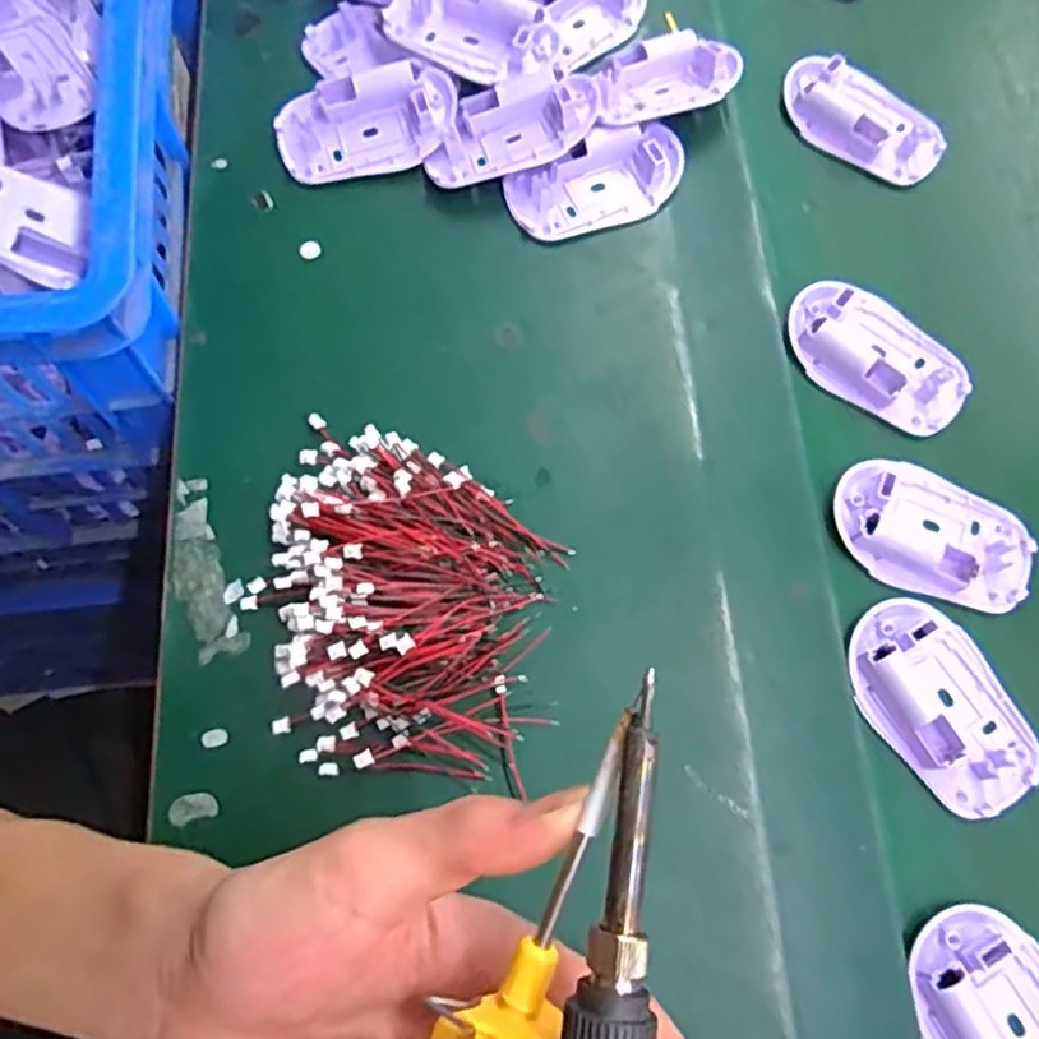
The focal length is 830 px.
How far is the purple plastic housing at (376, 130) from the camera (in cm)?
44.8
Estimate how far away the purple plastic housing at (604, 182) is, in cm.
44.4
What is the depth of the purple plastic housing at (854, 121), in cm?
47.4
